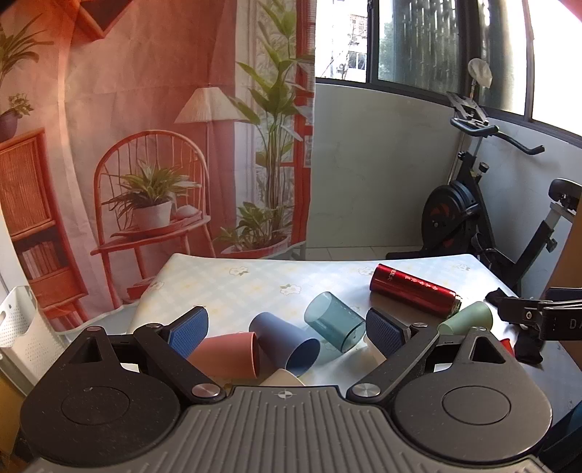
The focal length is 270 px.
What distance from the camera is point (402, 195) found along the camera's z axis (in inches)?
62.27

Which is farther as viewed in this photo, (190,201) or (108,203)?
(190,201)

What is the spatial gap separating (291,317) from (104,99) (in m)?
0.785

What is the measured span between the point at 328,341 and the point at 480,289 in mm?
457

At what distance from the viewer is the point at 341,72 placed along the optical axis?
134.8cm

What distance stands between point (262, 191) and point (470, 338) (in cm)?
107.5

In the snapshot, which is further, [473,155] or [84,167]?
[473,155]

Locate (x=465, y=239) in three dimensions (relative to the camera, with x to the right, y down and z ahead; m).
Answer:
(0.901, -0.033, 1.146)

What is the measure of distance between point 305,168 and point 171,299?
2.842 feet

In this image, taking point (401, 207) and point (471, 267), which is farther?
point (401, 207)

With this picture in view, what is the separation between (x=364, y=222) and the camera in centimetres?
165.9

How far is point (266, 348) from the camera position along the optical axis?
392 millimetres

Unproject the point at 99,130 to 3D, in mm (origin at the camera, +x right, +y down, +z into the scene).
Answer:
(-550, -343, 613)

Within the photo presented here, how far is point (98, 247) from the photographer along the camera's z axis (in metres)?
0.754

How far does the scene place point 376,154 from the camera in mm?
1459

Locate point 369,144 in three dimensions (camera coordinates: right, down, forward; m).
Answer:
(0.479, -0.581, 1.428)

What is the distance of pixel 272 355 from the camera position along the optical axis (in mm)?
377

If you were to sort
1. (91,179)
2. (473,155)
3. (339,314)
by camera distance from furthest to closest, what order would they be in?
(473,155) → (91,179) → (339,314)

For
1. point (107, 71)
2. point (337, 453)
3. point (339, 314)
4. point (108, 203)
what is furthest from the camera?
point (108, 203)

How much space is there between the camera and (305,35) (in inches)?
34.68

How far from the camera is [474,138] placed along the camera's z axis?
1028 millimetres

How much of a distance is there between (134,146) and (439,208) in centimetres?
150.2

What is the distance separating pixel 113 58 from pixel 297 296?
33.11 inches
